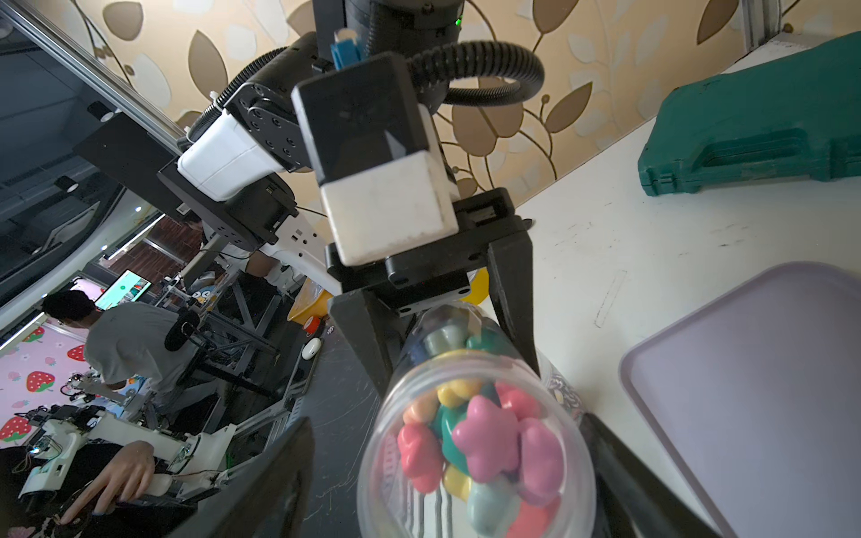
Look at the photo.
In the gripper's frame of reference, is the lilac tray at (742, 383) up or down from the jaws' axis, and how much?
It's 13.3 cm down.
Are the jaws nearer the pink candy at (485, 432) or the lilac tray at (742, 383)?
Closer one's the pink candy.
